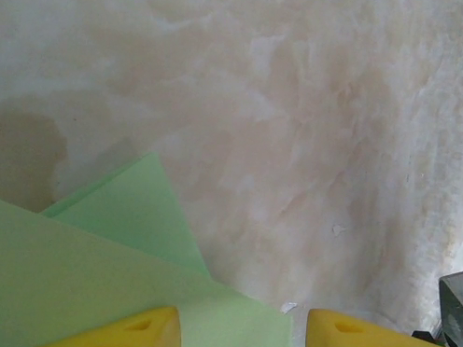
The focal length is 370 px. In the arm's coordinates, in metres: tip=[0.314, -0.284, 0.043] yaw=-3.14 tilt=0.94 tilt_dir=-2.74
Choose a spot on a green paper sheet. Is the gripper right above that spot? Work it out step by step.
Green paper sheet: at (34, 280)
Where the gripper would land: (205, 311)
Error right in the picture ≈ -0.042 m
Error up in the picture ≈ 0.021 m
Picture right, in the arm's axes = (cos(yaw), sin(yaw)) = (cos(-3.14), sin(-3.14)) = (-1.000, -0.002)
Picture up, in the arm's axes = (-sin(yaw), cos(yaw)) = (0.002, -1.000)
Move = error right × picture right + error up × picture up = -0.042 × (-1.000, -0.002) + 0.021 × (0.002, -1.000) = (0.042, -0.021) m
Target = tip + move = (0.314, -0.284) + (0.042, -0.021) = (0.356, -0.305) m
Distance to move = √(0.042² + (-0.021)²) = 0.047 m
Lined up (within 0.02 m)? 0.047 ≥ 0.02, so no
